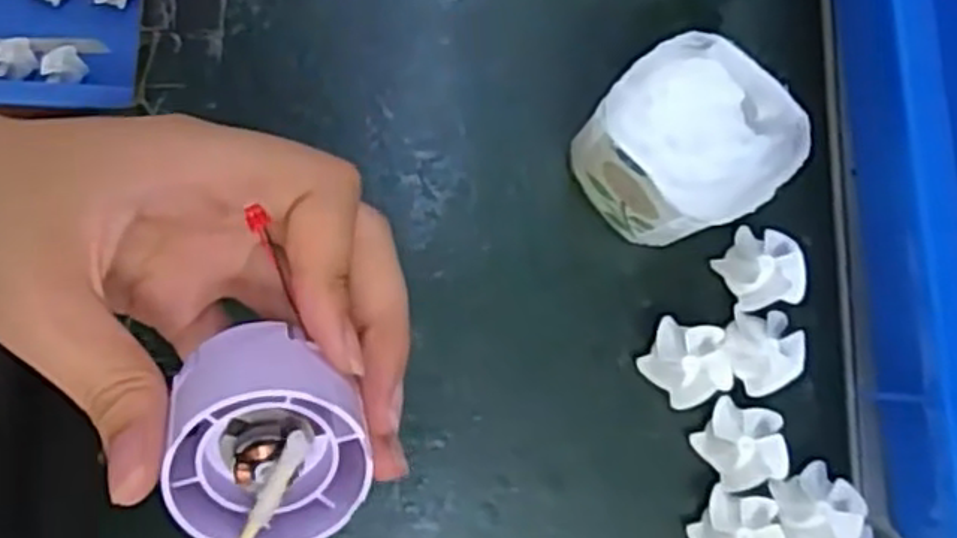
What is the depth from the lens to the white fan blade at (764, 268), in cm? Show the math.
Edges: (710, 267), (806, 267)
Actual size across the line of sight ≈ 3.9 cm
Size in the image = 806 - 710 = 96 px
Focal length ≈ 900 px
Distance from the camera = focal length × actual size / size in the image = 900 × 3.9 / 96 = 36.6 cm
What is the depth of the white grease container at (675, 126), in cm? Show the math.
Edges: (608, 224), (765, 69)
Actual size across the line of sight ≈ 8.8 cm
Size in the image = √((765 - 608)² + (224 - 69)²) = 221 px
Distance from the camera = focal length × actual size / size in the image = 900 × 8.8 / 221 = 35.8 cm
